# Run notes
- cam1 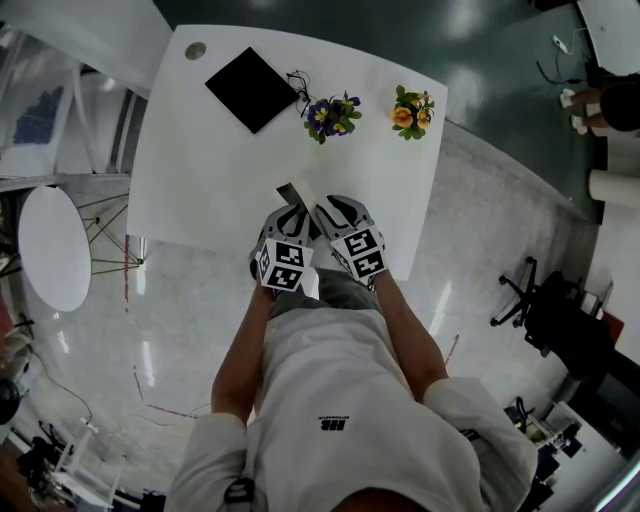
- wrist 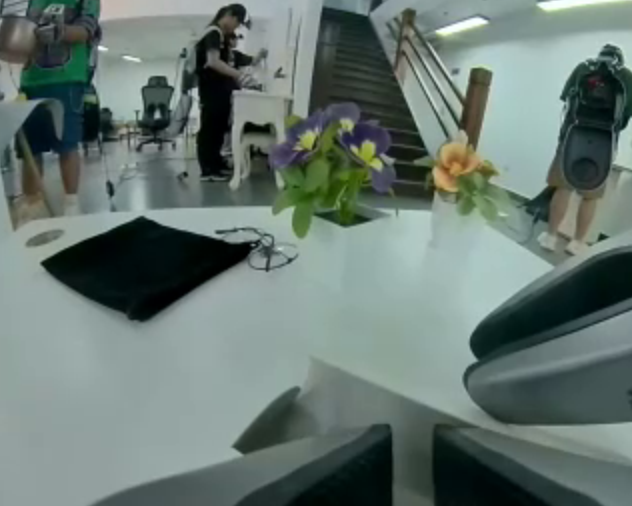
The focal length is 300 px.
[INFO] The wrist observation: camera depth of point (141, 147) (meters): 4.63
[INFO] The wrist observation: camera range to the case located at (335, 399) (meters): 0.17
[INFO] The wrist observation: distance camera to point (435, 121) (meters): 2.92
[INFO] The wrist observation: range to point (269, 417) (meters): 0.15
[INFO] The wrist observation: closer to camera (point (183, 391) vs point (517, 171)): point (183, 391)
